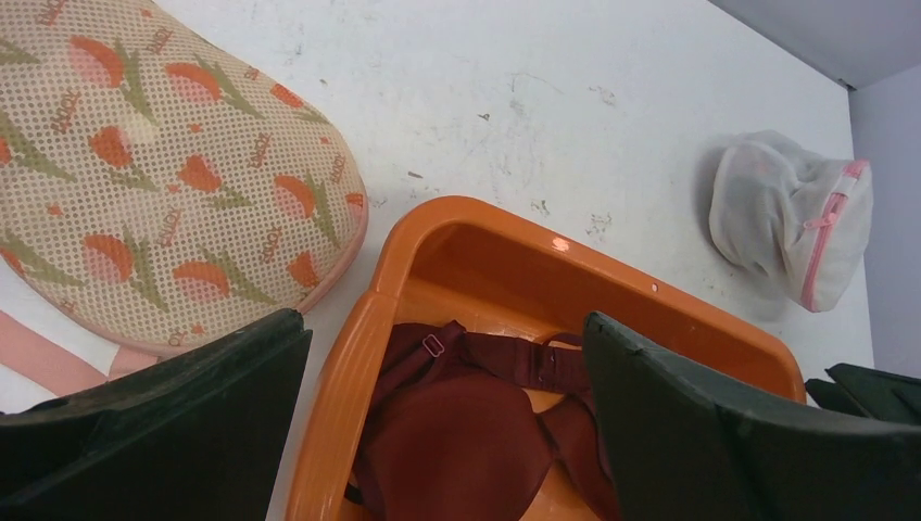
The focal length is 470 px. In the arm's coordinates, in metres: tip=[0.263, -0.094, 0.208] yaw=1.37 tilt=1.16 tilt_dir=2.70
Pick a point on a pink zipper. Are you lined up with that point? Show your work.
Pink zipper: pixel (823, 223)
Where the gripper would land if lowered straight down: (359, 335)
Error right in the picture ≈ 0.427 m
Error up in the picture ≈ 0.117 m
Picture right, in the arm's axes = (cos(yaw), sin(yaw)) = (cos(1.37), sin(1.37)) = (0.199, 0.980)
Picture up, in the arm's axes = (-sin(yaw), cos(yaw)) = (-0.980, 0.199)
Move = error right × picture right + error up × picture up = 0.427 × (0.199, 0.980) + 0.117 × (-0.980, 0.199) = (-0.030, 0.442) m
Goal = tip + move = (0.263, -0.094) + (-0.030, 0.442) = (0.233, 0.348) m
Length of the move = √((-0.030)² + 0.442²) = 0.443 m
Lined up (within 0.02 m)? 0.443 ≥ 0.02, so no
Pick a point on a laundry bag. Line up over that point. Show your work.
Laundry bag: pixel (184, 206)
Where the gripper would land if lowered straight down: (359, 335)
Error right in the picture ≈ -0.086 m
Error up in the picture ≈ 0.070 m
Picture right, in the arm's axes = (cos(yaw), sin(yaw)) = (cos(1.37), sin(1.37)) = (0.199, 0.980)
Picture up, in the arm's axes = (-sin(yaw), cos(yaw)) = (-0.980, 0.199)
Move = error right × picture right + error up × picture up = -0.086 × (0.199, 0.980) + 0.070 × (-0.980, 0.199) = (-0.086, -0.070) m
Goal = tip + move = (0.263, -0.094) + (-0.086, -0.070) = (0.177, -0.164) m
Length of the move = √((-0.086)² + (-0.070)²) = 0.111 m
Lined up before moving (within 0.02 m)? 0.111 ≥ 0.02, so no
